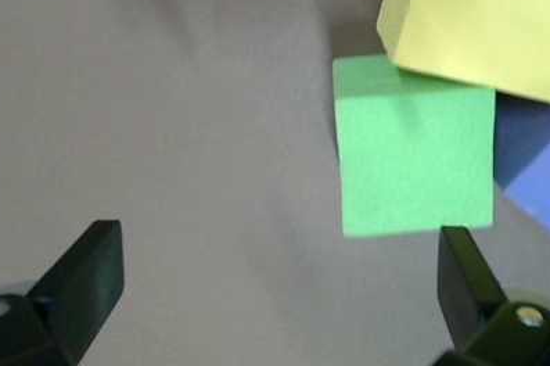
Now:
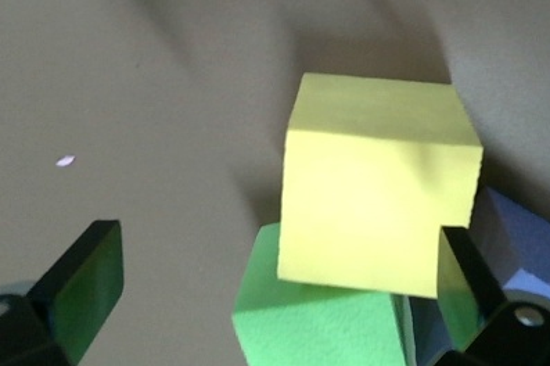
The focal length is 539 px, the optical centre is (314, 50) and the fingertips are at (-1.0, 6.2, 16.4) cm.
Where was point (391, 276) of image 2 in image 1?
[501, 71]
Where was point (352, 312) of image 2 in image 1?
[454, 108]
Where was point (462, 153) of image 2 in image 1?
out of view
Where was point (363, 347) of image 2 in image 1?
[456, 146]
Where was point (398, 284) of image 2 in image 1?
[506, 80]
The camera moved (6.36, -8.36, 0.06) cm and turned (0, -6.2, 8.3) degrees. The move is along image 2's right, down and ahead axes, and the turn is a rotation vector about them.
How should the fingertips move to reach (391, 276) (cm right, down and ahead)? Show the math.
In image 1: (501, 71)
Lens distortion: small
Without the rotation = (501, 71) rotated by (0, 6.2, -8.3) degrees = (570, 39)
Disparity in y = 39 − 276 = -237 px
Pixels from centre = 39 − 50 = -11 px
Depth = (focal length × move down − pixels from centre × move ahead) ÷ disparity = (539 × (-8.36) − (-11) × 0.06) ÷ (-237) = (-4506.04 − (-0.66)) ÷ (-237) = -4505.38 ÷ (-237) = 19.0 cm
Right of the camera = (x − centre x) × depth ÷ focal length = (391 − 314) × 19.0 ÷ 539 = 2.7 cm
Down from the camera = (y − centre y) × depth ÷ focal length = (276 − 50) × 19.0 ÷ 539 = 8.0 cm
Offset = (right, down, depth) − fingertips = (2.7, 8.0, 19.0) − (-1.0, 6.2, 16.4) = (3.7, 1.8, 2.6) cm
Between the fingers? no
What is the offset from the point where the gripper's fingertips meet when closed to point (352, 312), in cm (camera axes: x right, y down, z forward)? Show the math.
In image 1: (454, 108)
Lens distortion: small
Without the rotation = (454, 108) rotated by (0, 6.2, -8.3) degrees = (525, 84)
Disparity in y = 84 − 312 = -228 px
Pixels from centre = 84 − 50 = 34 px
Depth = (focal length × move down − pixels from centre × move ahead) ÷ disparity = (539 × (-8.36) − 34 × 0.06) ÷ (-228) = (-4506.04 − 2.04) ÷ (-228) = -4508.08 ÷ (-228) = 19.8 cm
Right of the camera = (x − centre x) × depth ÷ focal length = (352 − 314) × 19.8 ÷ 539 = 1.4 cm
Down from the camera = (y − centre y) × depth ÷ focal length = (312 − 50) × 19.8 ÷ 539 = 9.6 cm
Offset = (right, down, depth) − fingertips = (1.4, 9.6, 19.8) − (-1.0, 6.2, 16.4) = (2.4, 3.4, 3.4) cm
Between the fingers? no
